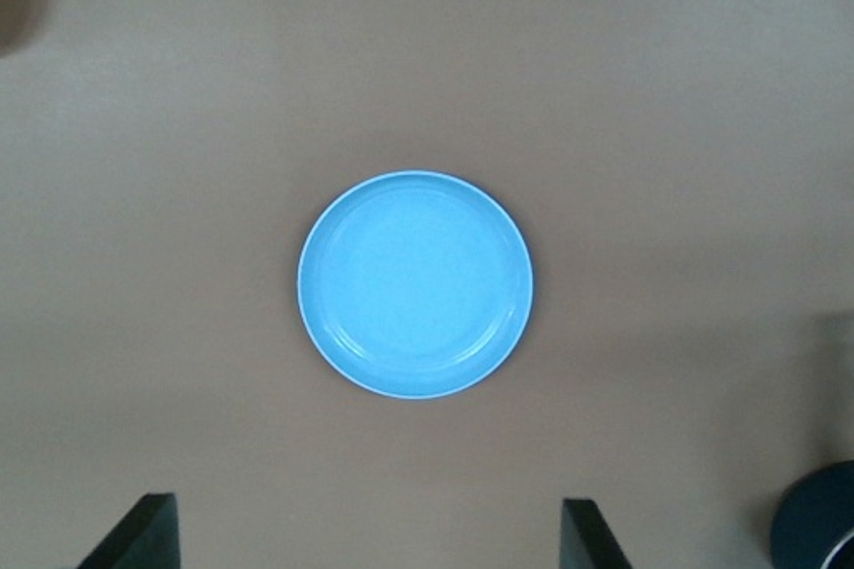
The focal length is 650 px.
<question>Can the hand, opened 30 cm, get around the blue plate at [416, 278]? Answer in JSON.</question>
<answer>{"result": true}</answer>
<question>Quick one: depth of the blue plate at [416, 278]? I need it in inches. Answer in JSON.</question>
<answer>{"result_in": 22}</answer>
